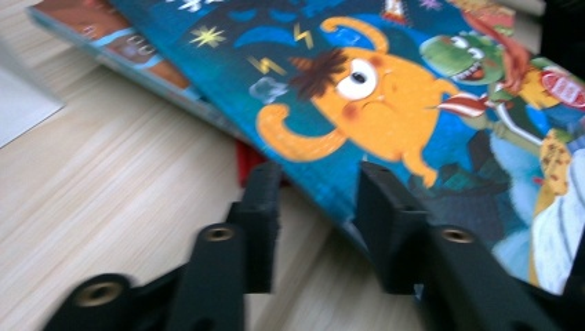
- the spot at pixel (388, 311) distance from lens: 0.139 meters
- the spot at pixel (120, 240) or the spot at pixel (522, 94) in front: the spot at pixel (120, 240)
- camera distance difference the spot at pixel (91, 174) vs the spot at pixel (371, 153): 0.021 meters
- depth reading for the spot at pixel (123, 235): 0.139 meters
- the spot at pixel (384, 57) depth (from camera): 0.178 meters
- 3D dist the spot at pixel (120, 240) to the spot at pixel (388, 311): 0.128 meters
